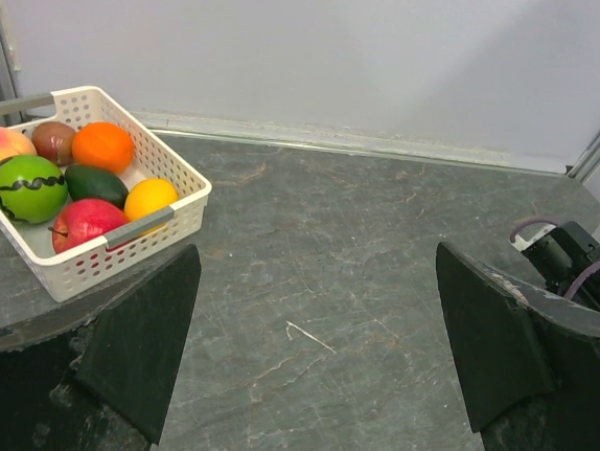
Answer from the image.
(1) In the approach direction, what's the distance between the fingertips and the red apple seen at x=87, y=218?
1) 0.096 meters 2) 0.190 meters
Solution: 2
